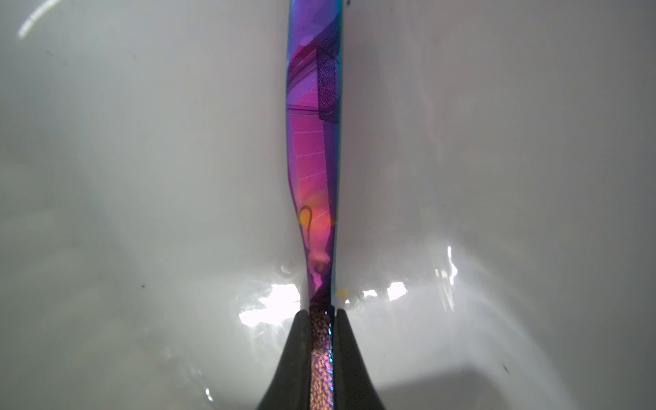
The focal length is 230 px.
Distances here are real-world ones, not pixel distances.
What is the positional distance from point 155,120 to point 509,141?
4.81 inches

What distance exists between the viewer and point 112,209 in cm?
9.1

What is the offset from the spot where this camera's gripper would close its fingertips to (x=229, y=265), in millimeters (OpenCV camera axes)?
(-38, -23, 2)

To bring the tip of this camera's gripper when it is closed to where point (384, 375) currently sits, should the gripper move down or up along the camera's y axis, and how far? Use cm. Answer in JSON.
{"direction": "down", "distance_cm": 3.1}

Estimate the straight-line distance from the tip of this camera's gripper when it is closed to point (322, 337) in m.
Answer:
0.007

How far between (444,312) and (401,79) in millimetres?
92

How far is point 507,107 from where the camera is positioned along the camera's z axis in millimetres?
74

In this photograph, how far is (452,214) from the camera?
0.087 meters

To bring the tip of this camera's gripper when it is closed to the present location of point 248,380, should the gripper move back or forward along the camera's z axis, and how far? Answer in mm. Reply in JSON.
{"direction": "forward", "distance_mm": 20}

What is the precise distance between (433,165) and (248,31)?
7.5 cm

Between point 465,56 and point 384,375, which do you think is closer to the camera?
point 465,56

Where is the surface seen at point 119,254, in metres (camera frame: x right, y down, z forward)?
(-0.086, 0.023, 0.097)

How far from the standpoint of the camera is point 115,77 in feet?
0.255

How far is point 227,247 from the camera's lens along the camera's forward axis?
9.5 centimetres

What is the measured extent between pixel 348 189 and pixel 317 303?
42 mm

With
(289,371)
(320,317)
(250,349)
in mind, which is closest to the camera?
(289,371)

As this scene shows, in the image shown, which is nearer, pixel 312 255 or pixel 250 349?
pixel 312 255

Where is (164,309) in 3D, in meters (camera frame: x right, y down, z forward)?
(-0.071, 0.047, 0.103)

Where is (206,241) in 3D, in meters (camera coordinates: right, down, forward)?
(-0.047, 0.017, 0.094)

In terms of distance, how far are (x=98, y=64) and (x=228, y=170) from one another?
5.2cm

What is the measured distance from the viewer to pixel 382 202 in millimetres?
88

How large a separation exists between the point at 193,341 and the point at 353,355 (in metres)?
0.081

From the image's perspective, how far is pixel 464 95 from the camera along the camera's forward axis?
0.244ft

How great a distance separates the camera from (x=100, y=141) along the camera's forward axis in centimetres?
8.3

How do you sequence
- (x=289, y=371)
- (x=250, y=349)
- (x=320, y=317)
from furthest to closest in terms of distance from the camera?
(x=250, y=349)
(x=320, y=317)
(x=289, y=371)

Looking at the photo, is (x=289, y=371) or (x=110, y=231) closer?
(x=289, y=371)

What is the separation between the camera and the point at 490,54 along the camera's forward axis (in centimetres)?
7.1
